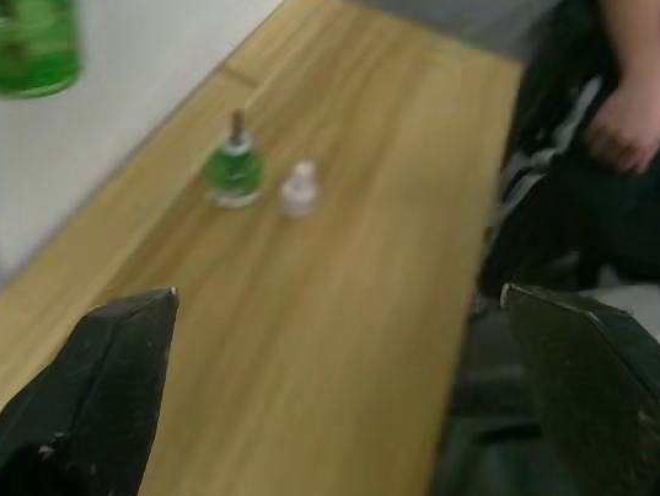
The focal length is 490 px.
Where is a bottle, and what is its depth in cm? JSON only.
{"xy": [234, 170], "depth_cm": 37.4}
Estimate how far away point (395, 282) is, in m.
0.365
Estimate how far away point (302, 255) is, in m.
0.369
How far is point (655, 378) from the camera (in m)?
0.064
